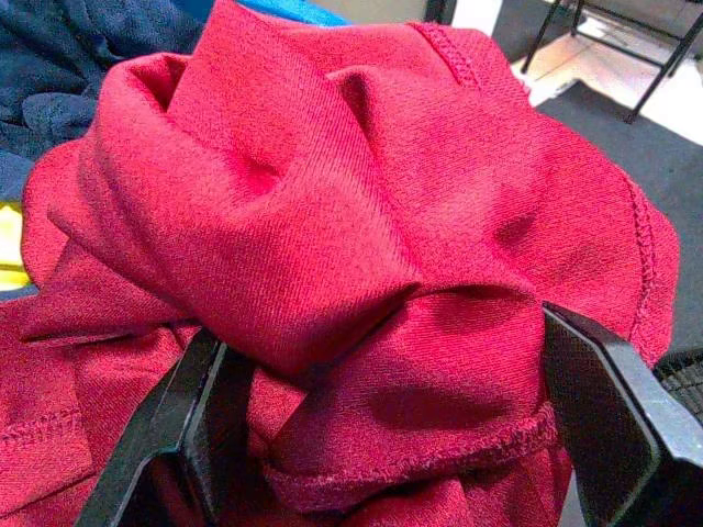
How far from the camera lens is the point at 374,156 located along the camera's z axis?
0.08 metres

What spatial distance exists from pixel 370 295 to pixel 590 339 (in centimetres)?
4.6

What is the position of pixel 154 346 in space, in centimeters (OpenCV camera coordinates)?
(-4.4, 2.0, 9.9)

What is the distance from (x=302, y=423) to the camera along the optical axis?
8.6 cm

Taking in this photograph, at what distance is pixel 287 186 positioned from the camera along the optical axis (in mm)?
69

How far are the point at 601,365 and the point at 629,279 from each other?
0.04m

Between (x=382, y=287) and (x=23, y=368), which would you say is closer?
(x=382, y=287)

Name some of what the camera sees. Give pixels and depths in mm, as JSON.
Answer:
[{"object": "red garment", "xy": [331, 221], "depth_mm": 69}]

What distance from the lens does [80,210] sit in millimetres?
84

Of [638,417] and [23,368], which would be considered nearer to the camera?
[638,417]

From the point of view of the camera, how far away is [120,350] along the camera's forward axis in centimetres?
10.0

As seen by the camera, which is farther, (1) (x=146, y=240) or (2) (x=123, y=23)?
(2) (x=123, y=23)

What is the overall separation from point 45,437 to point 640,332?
0.14 m

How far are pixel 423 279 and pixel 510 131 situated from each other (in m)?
0.04

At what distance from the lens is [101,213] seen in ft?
0.27

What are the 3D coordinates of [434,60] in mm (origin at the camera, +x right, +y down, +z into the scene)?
(20, -46, 105)

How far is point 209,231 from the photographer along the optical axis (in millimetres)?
68

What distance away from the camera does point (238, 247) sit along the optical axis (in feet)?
0.22
